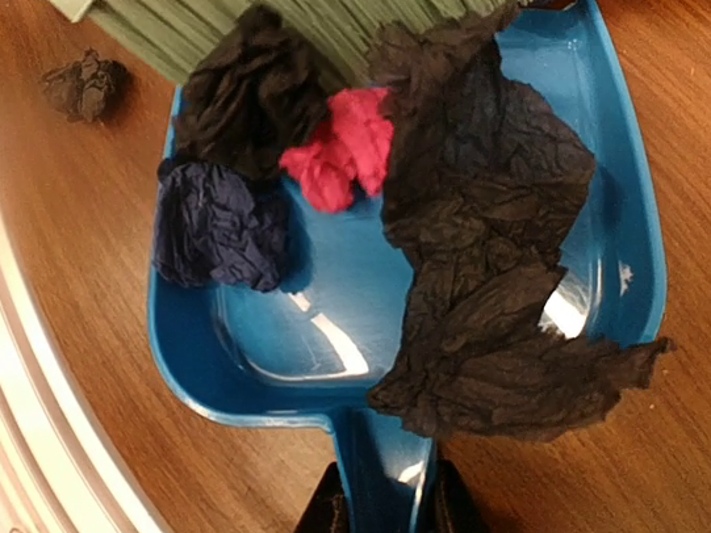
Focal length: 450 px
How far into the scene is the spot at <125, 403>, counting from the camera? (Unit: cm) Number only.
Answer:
12.3
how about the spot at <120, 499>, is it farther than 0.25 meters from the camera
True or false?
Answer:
False
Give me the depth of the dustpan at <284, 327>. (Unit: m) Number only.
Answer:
0.112
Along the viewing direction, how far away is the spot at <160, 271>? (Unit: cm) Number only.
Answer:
10.1
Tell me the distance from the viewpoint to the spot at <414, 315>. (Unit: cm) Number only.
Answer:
8.5
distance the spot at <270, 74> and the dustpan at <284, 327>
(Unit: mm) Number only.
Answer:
61
